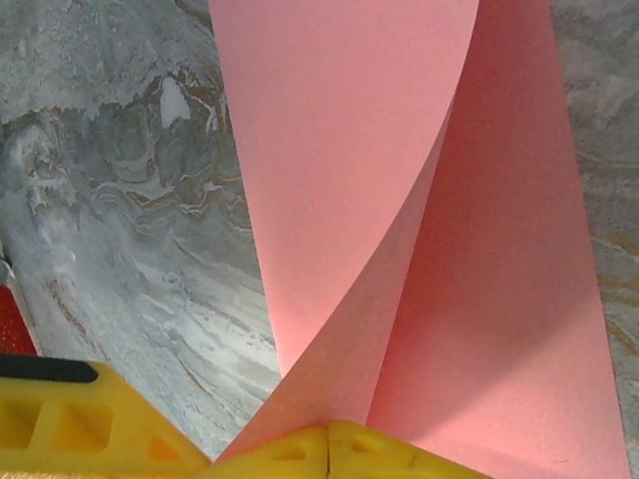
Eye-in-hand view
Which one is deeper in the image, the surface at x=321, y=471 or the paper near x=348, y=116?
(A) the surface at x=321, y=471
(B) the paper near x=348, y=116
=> B
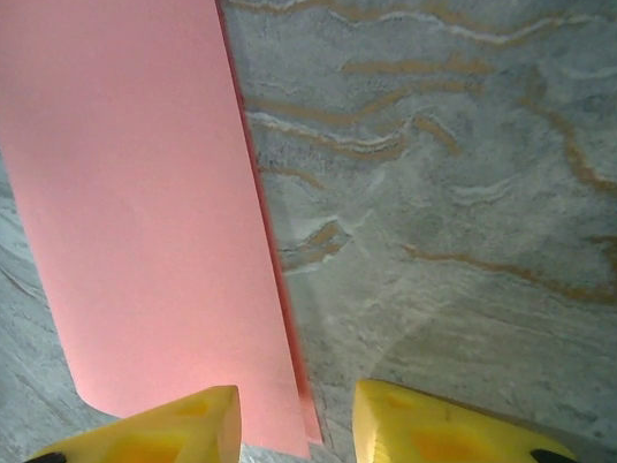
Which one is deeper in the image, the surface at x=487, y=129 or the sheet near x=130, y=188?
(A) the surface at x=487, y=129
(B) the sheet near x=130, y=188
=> B
